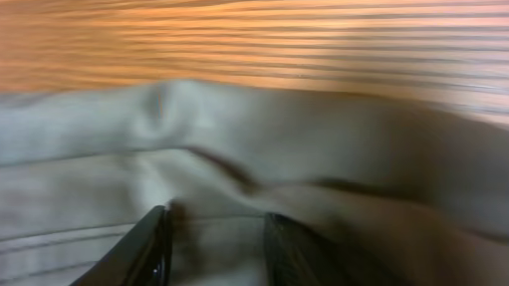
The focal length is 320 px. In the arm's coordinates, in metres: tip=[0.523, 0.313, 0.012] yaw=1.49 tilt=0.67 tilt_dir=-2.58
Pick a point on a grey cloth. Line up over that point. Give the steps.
Grey cloth: pixel (37, 170)
Going straight down, the gripper lands at: (228, 217)
Gap right in the image ≈ -0.093 m
Gap up in the image ≈ 0.010 m
Image right, in the arm's axes = (cos(yaw), sin(yaw)) = (cos(1.49), sin(1.49)) = (0.081, 0.997)
Image up, in the arm's axes = (-sin(yaw), cos(yaw)) = (-0.997, 0.081)
Move = gap right × image right + gap up × image up = -0.093 × (0.081, 0.997) + 0.010 × (-0.997, 0.081) = (-0.018, -0.092) m
Goal = tip + move = (0.523, 0.313) + (-0.018, -0.092) = (0.505, 0.221) m
Distance to move = √((-0.018)² + (-0.092)²) = 0.094 m
Already lined up (within 0.02 m)? 0.094 ≥ 0.02, so no
